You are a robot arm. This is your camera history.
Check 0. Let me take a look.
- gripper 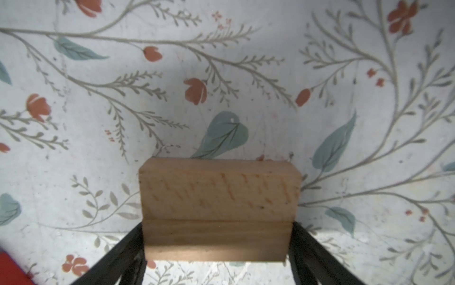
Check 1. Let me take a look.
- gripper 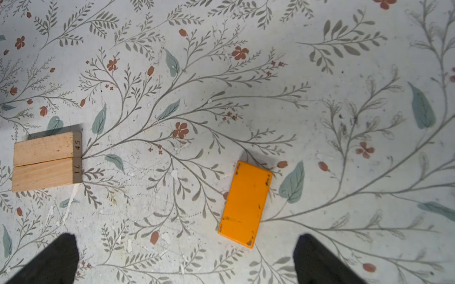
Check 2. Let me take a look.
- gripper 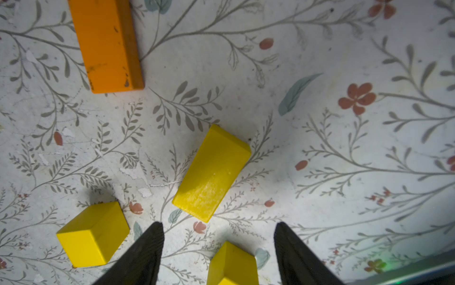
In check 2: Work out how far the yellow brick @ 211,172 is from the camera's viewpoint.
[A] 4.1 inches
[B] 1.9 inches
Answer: A
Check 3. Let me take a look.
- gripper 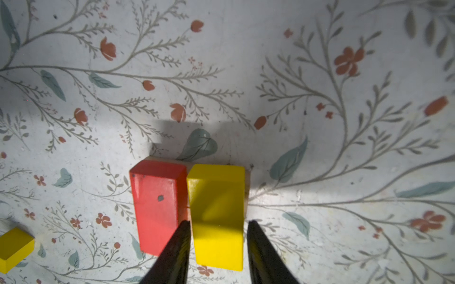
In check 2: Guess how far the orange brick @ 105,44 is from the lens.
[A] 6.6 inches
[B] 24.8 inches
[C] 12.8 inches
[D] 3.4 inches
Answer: D
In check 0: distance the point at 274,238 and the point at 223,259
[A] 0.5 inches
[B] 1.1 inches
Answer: B
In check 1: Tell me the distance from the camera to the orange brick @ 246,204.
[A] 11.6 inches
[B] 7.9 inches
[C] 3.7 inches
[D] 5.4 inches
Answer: B
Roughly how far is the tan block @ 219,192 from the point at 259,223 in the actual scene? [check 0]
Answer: 1.0 inches
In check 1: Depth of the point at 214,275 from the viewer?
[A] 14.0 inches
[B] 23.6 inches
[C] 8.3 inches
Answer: C
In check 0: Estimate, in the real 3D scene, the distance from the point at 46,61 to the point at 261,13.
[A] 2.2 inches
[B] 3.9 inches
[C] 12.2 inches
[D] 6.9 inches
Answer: B
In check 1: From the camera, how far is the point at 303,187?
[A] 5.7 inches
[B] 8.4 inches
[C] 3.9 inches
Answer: B
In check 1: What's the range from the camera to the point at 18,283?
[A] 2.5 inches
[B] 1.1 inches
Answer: A
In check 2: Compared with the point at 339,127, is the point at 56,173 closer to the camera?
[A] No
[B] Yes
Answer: A
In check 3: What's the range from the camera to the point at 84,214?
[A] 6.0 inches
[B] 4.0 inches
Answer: A
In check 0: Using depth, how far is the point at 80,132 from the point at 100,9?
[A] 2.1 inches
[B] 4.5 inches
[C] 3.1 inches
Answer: A
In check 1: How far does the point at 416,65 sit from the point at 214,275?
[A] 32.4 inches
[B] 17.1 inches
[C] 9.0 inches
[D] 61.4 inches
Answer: C
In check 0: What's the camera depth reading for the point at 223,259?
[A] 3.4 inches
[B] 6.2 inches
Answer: A
